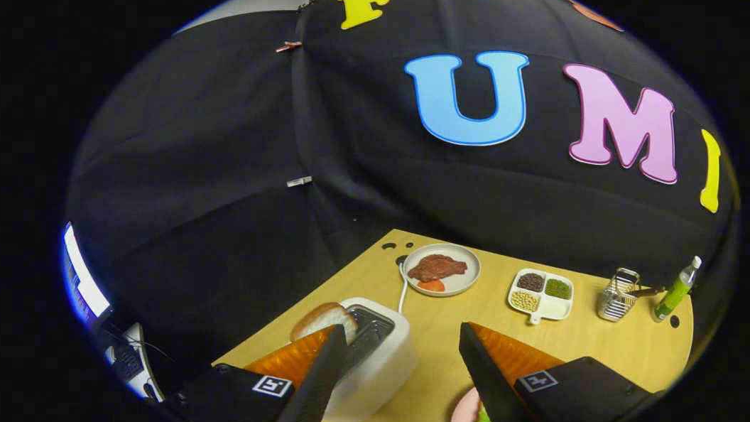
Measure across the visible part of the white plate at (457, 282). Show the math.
Real span ≈ 21.0 cm
Edges: (402, 270), (480, 270)
Span in pixels = 480 − 402 = 78 px
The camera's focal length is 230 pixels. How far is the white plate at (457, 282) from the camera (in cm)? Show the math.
Distance = focal length × real span ÷ span in pixels = 230 × 21.0 ÷ 78 = 61.9 cm
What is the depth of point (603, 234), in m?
0.48
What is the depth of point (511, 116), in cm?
47.5
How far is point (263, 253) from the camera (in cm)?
78.0
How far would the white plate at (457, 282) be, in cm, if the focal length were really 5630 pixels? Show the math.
Distance = focal length × real span ÷ span in pixels = 5630 × 21.0 ÷ 78 = 1515.8 cm
